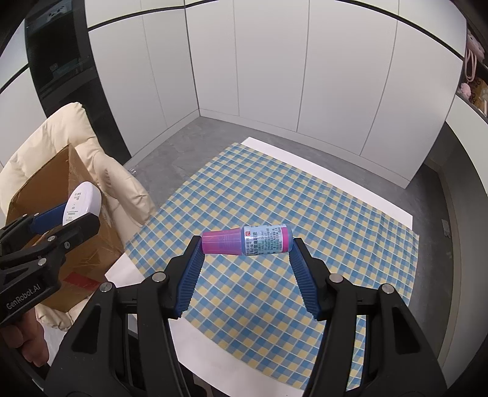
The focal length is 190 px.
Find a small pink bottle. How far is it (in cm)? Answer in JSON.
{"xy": [248, 240], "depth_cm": 10.9}
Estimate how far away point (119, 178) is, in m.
0.38
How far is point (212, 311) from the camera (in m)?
0.27
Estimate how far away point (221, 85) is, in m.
1.26
